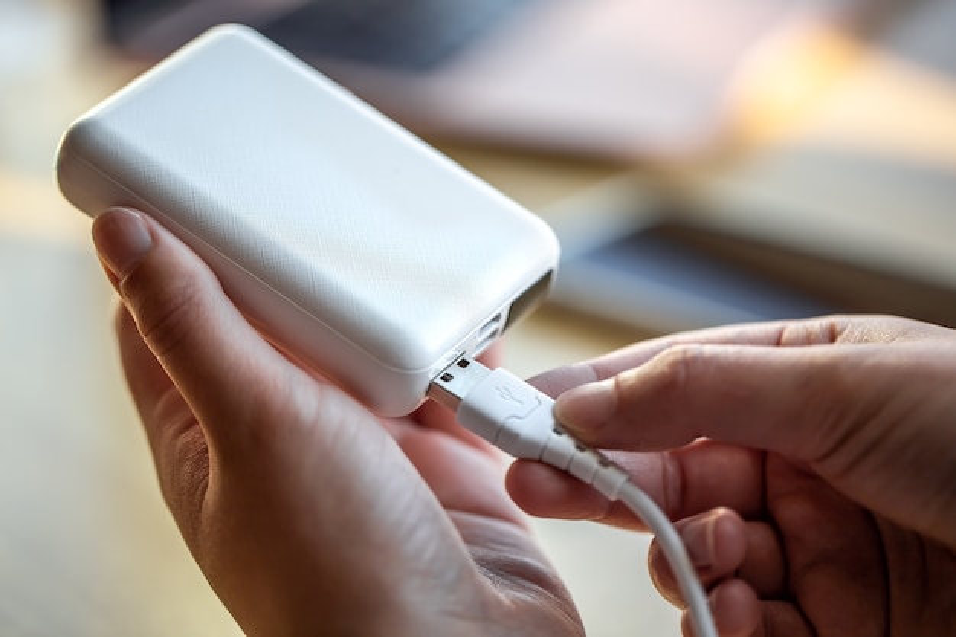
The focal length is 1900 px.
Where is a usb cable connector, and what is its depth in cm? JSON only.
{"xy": [519, 422], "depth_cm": 34.8}
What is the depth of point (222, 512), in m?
0.356
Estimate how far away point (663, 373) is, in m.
0.348
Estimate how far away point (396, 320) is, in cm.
34.8
